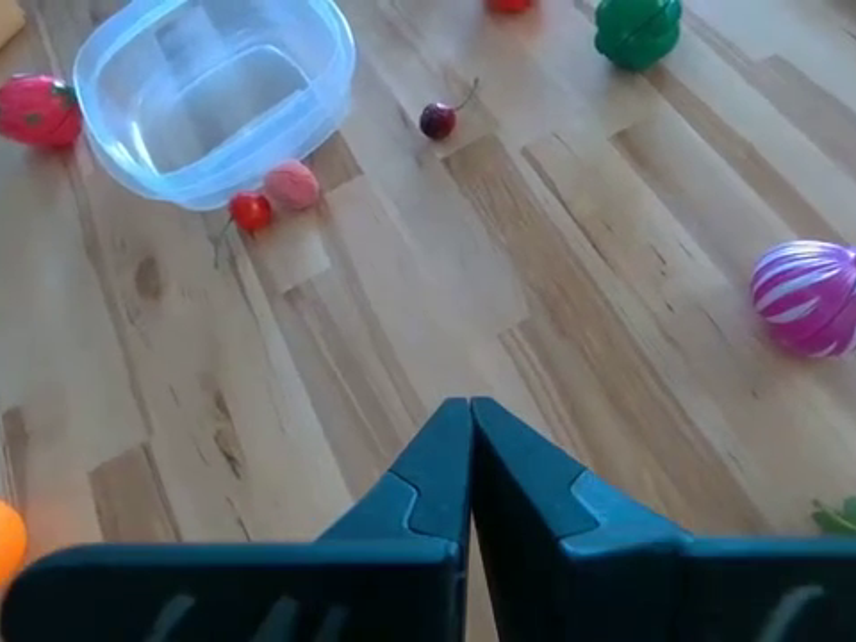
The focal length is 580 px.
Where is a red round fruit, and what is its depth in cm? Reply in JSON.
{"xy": [252, 213], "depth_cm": 36.3}
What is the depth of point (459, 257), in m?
0.338
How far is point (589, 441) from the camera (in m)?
0.286
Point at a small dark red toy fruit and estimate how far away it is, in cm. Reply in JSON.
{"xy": [38, 118], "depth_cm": 40.7}
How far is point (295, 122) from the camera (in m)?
0.354
